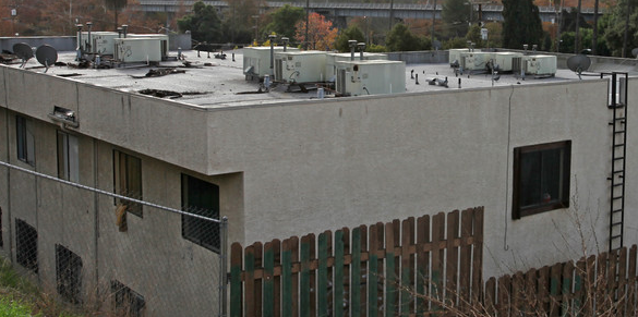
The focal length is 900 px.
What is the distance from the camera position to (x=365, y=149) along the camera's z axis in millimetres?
12653

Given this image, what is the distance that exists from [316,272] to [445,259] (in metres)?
2.15

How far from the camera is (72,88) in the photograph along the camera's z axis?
15.7 meters

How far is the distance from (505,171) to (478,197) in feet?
2.34

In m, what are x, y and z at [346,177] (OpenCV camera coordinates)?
(0.40, 0.26, 12.54)

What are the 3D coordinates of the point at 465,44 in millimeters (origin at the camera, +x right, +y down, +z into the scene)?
(10040, -7855, 60480)

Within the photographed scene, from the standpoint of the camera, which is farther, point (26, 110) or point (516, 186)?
point (26, 110)

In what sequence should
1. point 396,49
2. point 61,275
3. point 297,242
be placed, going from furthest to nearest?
1. point 396,49
2. point 61,275
3. point 297,242

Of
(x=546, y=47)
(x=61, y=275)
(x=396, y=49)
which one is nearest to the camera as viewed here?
(x=61, y=275)

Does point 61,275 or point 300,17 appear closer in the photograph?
point 61,275

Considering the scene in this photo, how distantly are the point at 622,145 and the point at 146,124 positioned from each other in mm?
8132

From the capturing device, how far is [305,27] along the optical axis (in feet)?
243

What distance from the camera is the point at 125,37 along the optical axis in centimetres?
2239

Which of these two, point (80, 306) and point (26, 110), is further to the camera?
point (26, 110)

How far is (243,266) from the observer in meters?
10.9

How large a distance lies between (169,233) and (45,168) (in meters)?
5.78

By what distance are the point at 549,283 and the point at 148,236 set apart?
625cm

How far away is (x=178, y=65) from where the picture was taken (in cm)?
2207

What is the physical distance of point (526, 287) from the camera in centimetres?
1238

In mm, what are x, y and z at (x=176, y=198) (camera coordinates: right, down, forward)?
(-2065, 591, 13669)

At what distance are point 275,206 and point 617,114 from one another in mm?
6866

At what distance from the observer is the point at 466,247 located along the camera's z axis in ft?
41.5

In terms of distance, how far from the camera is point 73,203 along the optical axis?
657 inches
